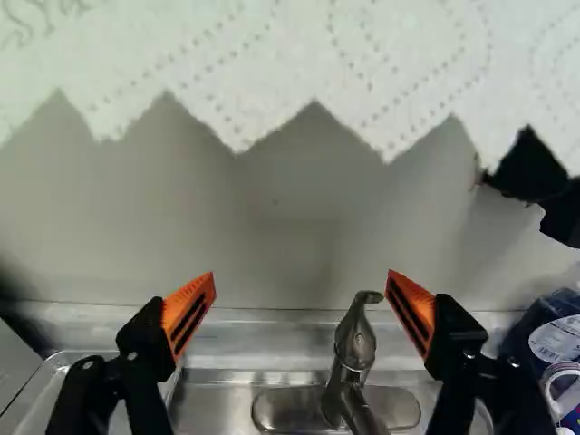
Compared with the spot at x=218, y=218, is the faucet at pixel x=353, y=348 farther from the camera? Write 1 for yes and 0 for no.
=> 0
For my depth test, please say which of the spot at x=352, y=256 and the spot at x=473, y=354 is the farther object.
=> The spot at x=352, y=256.
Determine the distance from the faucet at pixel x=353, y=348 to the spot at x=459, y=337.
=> About 15.4cm.
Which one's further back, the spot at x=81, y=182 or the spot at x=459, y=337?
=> The spot at x=81, y=182.
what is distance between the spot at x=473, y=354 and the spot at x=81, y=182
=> About 38.8cm.
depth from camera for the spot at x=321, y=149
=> About 23.7cm.
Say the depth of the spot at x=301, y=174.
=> About 25.1cm.
